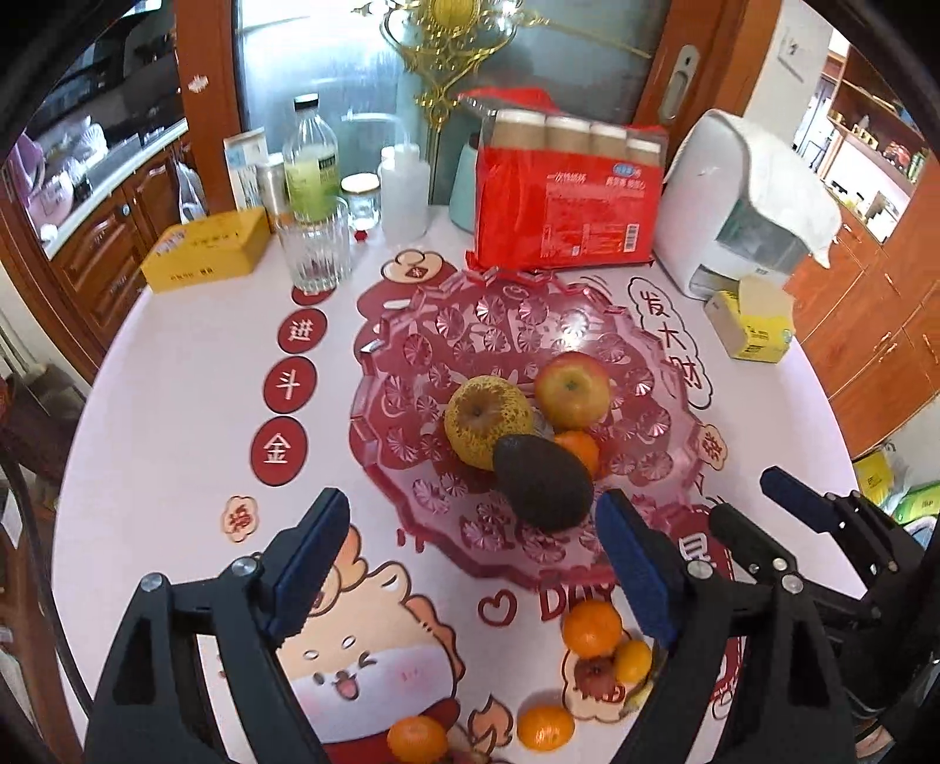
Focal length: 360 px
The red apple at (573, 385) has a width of 6.3 cm.
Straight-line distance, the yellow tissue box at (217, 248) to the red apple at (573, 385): 43.8 cm.
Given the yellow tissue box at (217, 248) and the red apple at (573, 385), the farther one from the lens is the yellow tissue box.
